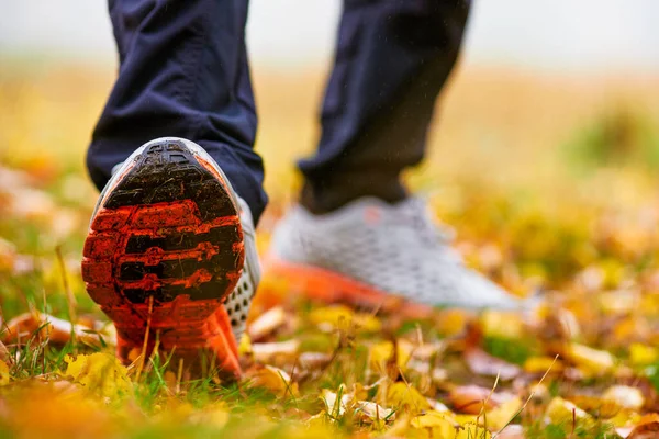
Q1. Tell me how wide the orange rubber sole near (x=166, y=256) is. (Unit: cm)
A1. 10.4 cm, roughly.

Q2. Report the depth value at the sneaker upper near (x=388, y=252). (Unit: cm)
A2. It's 115.6 cm away.

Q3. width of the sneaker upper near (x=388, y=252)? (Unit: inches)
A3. It measures about 3.7 in.

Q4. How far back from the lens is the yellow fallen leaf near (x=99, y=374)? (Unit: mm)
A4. About 717 mm.

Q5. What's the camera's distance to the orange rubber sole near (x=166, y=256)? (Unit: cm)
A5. I'd say 73.3 cm.

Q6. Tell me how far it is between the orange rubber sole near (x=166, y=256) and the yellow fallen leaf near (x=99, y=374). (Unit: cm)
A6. approx 8.6 cm

